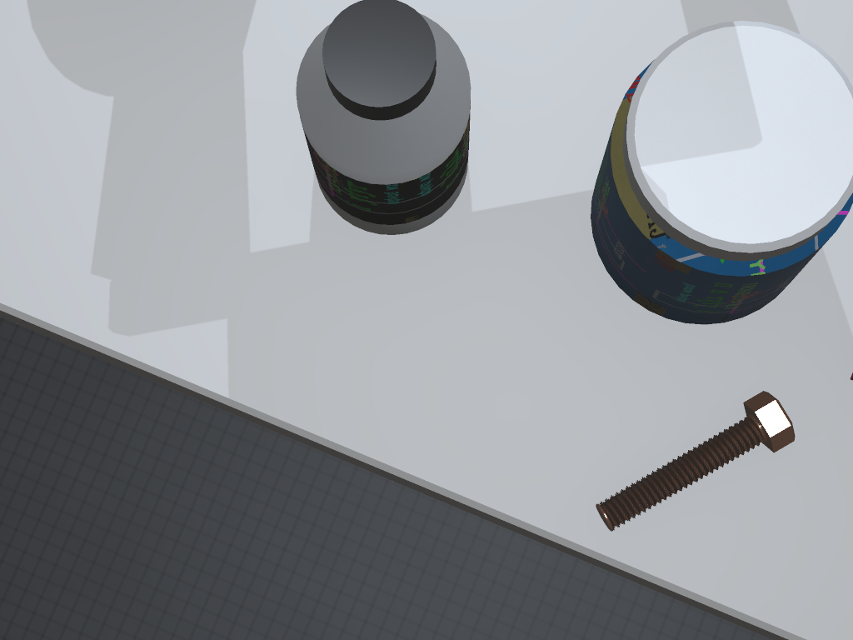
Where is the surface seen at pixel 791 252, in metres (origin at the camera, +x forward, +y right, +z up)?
(0.538, 0.099, 0.018)

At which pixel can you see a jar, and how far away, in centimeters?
(724,172), 52.5 centimeters

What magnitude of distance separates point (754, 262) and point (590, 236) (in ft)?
0.322

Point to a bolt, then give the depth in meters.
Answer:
(703, 459), 0.603 meters

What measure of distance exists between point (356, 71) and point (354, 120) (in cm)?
1.9

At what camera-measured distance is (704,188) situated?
20.63 inches

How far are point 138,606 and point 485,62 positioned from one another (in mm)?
748

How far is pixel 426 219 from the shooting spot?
0.619 metres

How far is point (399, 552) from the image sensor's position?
130.7cm

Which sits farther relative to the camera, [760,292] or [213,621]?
[213,621]

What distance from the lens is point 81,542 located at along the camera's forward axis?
51.61 inches

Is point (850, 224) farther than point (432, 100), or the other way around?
point (850, 224)

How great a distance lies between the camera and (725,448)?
1.985 feet

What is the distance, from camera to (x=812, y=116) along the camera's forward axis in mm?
527

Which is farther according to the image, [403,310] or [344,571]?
[344,571]

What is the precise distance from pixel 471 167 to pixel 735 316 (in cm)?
9.7

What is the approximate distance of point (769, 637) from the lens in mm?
628

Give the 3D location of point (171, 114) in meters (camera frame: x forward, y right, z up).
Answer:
(0.636, -0.082, 0.066)

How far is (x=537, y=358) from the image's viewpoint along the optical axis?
62.1 centimetres
